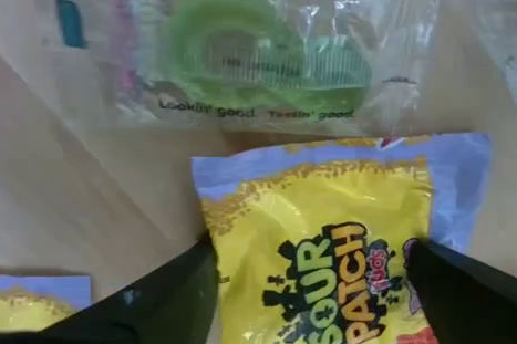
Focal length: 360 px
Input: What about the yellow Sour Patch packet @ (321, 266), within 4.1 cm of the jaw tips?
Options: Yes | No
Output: Yes
